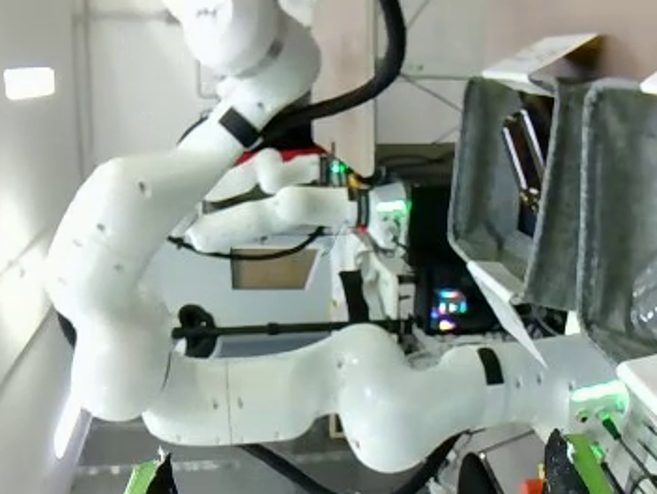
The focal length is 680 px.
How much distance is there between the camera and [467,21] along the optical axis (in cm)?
225.0

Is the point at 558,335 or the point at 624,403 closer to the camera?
the point at 624,403

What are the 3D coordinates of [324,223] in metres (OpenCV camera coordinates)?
(-0.011, -0.070, 2.013)

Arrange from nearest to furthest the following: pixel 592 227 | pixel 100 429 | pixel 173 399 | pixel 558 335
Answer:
pixel 592 227
pixel 173 399
pixel 558 335
pixel 100 429

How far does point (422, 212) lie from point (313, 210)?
314 millimetres

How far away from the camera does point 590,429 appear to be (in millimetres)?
862

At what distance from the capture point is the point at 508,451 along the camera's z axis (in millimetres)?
2472

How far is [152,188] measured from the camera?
687 millimetres

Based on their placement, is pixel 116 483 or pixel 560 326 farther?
pixel 116 483

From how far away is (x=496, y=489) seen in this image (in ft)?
7.40

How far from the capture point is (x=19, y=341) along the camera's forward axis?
140.99 inches

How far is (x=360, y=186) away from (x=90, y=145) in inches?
159.71

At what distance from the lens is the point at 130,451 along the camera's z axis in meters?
4.49

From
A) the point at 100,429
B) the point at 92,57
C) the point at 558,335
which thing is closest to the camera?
the point at 558,335

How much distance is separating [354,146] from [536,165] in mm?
1302

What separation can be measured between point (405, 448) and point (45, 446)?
3641mm

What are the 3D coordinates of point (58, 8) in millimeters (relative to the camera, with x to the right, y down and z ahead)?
(-1989, -1803, 4618)

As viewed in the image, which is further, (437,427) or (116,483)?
(116,483)

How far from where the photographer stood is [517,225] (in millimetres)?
863

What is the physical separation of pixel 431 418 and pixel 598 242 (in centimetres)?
36.1

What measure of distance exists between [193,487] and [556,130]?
4151 mm

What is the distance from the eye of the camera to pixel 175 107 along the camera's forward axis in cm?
550.6

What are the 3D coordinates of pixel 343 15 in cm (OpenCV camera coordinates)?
(4.7, -74.2, 210.9)
